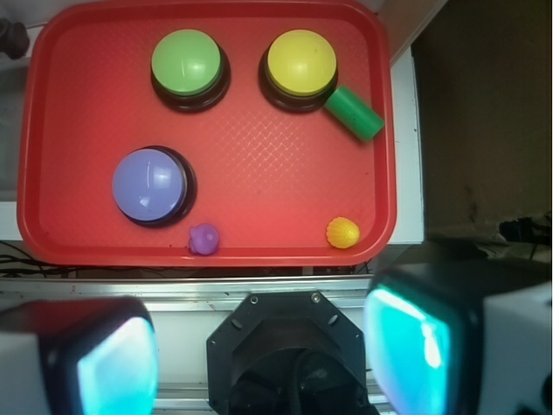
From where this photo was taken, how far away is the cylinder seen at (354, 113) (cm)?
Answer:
Approx. 28.7 cm
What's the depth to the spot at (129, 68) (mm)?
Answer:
Approx. 311 mm
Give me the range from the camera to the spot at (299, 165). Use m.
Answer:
Approx. 0.310 m
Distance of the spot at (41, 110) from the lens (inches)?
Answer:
Approx. 11.8 in
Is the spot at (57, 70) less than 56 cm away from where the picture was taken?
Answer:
Yep
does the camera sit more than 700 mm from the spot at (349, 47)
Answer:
Nope
